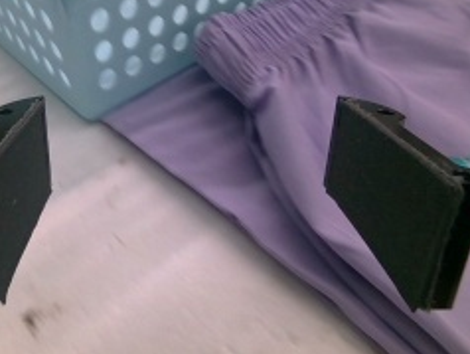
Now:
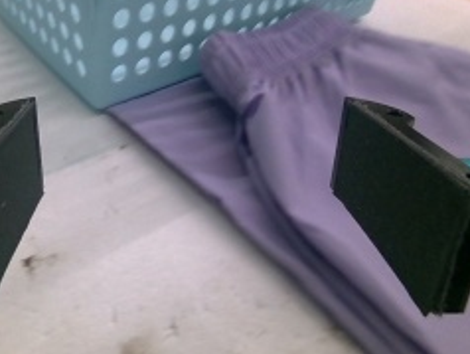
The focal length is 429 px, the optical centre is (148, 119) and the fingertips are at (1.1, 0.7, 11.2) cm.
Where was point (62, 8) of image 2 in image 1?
[33, 16]
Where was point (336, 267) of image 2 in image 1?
[377, 289]
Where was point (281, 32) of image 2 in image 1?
[284, 3]
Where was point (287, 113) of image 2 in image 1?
[301, 101]
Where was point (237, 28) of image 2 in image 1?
[235, 5]
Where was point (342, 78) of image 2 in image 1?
[360, 49]
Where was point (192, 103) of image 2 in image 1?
[194, 99]
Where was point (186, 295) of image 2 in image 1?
[210, 339]
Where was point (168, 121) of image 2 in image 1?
[169, 125]
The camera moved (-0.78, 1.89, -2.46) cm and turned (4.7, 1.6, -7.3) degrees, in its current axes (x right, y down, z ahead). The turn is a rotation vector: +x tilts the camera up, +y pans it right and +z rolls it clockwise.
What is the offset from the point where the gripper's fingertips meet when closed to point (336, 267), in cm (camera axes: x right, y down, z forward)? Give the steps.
Same point in image 1: (377, 289)
Lens distortion: small
Without the rotation = (377, 289) rotated by (-4.7, -1.6, 7.3) degrees = (344, 357)
Parallax in y = 357 - 267 = 90 px
Pixels from centre = 357 - 119 = 238 px
Depth = (focal length × move down - pixels from centre × move ahead) / parallax = (429 × 1.89 - 238 × (-2.46)) / 90 = (810.81 - (-585.48)) / 90 = 1396.29 / 90 = 15.5 cm
Right of the camera = (x - centre x) × depth / focal length = (336 - 148) × 15.5 / 429 = 6.8 cm
Down from the camera = (y - centre y) × depth / focal length = (267 - 119) × 15.5 / 429 = 5.3 cm
From the fingertips = (right, down, depth) - fingertips = (6.8, 5.3, 15.5) - (1.1, 0.7, 11.2) = (5.7, 4.6, 4.3) cm
Between the fingers? no
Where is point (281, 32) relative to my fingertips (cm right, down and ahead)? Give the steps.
Same point in image 1: (284, 3)
Lens distortion: small
Without the rotation = (284, 3) rotated by (-4.7, -1.6, 7.3) degrees = (280, 58)
Parallax in y = 58 - 32 = 26 px
Pixels from centre = 58 - 119 = -61 px
Depth = (focal length × move down - pixels from centre × move ahead) / parallax = (429 × 1.89 - (-61) × (-2.46)) / 26 = (810.81 - 150.06) / 26 = 660.75 / 26 = 25.4 cm
Right of the camera = (x - centre x) × depth / focal length = (281 - 148) × 25.4 / 429 = 7.9 cm
Down from the camera = (y - centre y) × depth / focal length = (32 - 119) × 25.4 / 429 = -5.2 cm
From the fingertips = (right, down, depth) - fingertips = (7.9, -5.2, 25.4) - (1.1, 0.7, 11.2) = (6.8, -5.9, 14.2) cm
Between the fingers? no
